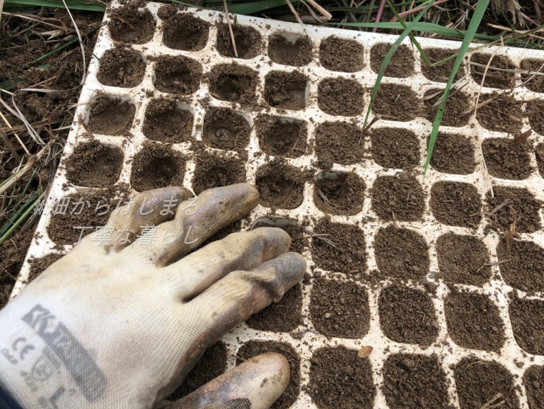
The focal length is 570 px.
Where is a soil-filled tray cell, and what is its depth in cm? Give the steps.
Pixel: (474, 321)
Endpoints: (448, 295), (500, 349)
Apparent size = sqrt((500 - 448)^2 + (349 - 295)^2) = 75 px
Physical size: about 3.8 cm
Depth = focal length * physical size / apparent size = 570 * 3.8 / 75 = 28.9 cm
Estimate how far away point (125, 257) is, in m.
0.259
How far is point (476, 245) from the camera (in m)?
0.299
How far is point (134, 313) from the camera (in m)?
0.244
